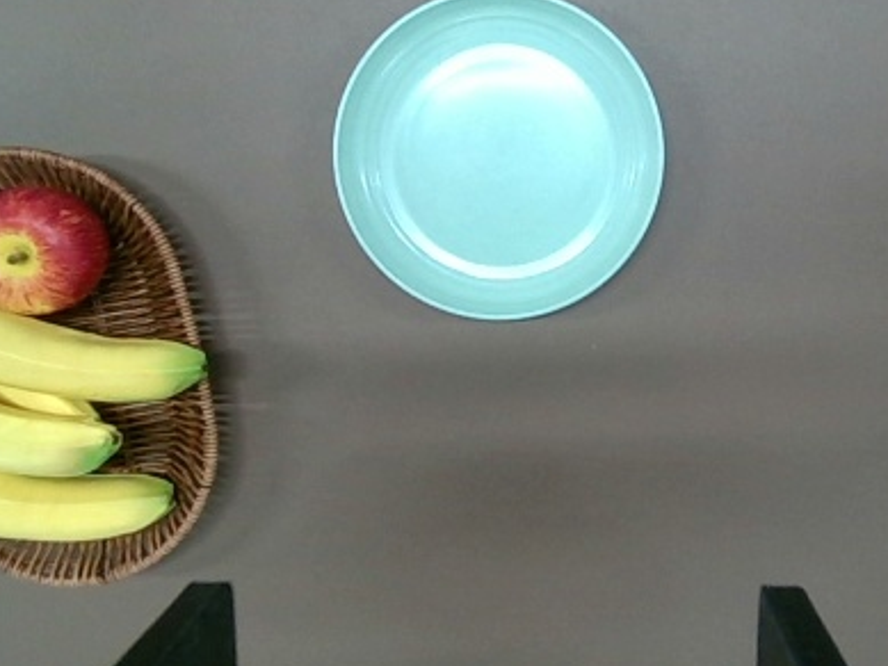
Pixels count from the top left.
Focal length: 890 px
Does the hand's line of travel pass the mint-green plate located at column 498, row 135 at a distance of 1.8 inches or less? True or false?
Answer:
false
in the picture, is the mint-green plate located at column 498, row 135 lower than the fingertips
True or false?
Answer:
false
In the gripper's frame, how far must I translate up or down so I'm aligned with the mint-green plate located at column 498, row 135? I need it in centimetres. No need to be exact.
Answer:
up: 11 centimetres
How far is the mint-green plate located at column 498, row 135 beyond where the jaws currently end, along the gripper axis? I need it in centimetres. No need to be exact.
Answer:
39 centimetres
